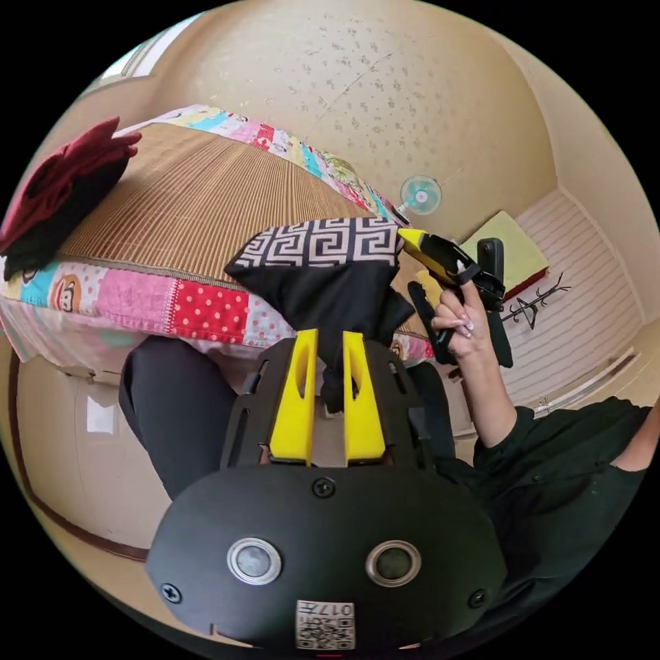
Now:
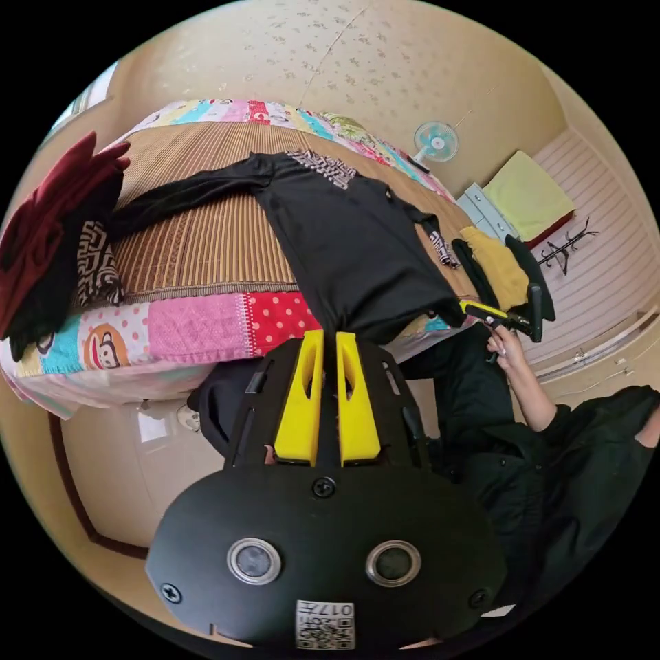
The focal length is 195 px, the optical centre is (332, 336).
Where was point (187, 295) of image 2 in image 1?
[135, 271]
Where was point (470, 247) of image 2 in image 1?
[424, 289]
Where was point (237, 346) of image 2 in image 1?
[158, 320]
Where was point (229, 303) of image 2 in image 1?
[162, 284]
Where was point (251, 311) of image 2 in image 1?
[177, 295]
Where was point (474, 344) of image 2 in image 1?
[415, 382]
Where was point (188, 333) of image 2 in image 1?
[125, 298]
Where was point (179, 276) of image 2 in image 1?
[135, 254]
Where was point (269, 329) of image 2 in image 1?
[187, 313]
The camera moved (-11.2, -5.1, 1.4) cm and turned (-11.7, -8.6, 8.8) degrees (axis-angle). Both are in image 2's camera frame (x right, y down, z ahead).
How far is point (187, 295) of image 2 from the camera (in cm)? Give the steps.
Match in image 1: (135, 271)
Lens distortion: too large to triangulate
Depth ≈ 22.7 cm
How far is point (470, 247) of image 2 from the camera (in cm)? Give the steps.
Match in image 1: (424, 289)
Lens distortion: too large to triangulate
Depth ≈ 65.1 cm
